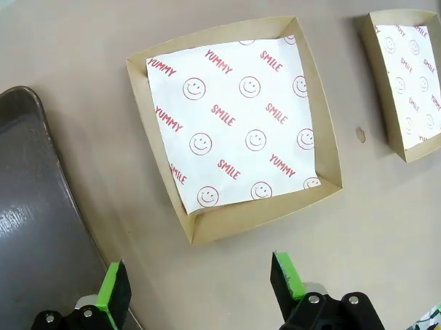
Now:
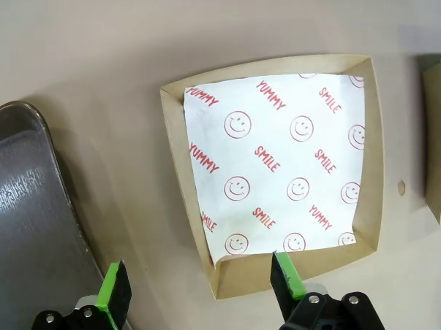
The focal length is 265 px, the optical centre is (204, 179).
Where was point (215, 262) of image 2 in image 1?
[188, 212]
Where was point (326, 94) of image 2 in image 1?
[267, 56]
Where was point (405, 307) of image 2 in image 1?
[398, 265]
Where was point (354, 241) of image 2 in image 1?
[319, 183]
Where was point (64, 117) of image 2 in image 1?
[53, 100]
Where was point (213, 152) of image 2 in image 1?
[176, 114]
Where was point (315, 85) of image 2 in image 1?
[256, 49]
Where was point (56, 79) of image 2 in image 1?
[46, 71]
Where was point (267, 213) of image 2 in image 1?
[231, 164]
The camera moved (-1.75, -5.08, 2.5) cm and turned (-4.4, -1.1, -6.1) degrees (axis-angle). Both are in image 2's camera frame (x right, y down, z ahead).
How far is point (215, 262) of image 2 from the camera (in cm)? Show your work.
Match in image 1: (188, 212)
Lens distortion: small
Corrected for the turn = (188, 212) rotated by (4.4, 1.1, 6.1) degrees = (191, 190)
Disparity in y = 190 - 262 = -72 px
Pixels from centre = 190 - 179 = 11 px
Depth = (focal length × move down - pixels from centre × move ahead) / disparity = (265 × (-5.08) - 11 × 2.5) / (-72) = (-1346.2 - 27.5) / (-72) = -1373.7 / (-72) = 19.1 cm
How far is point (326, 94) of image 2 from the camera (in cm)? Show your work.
Match in image 1: (267, 56)
Lens distortion: too large to triangulate
Depth by eye ≈ 16.3 cm
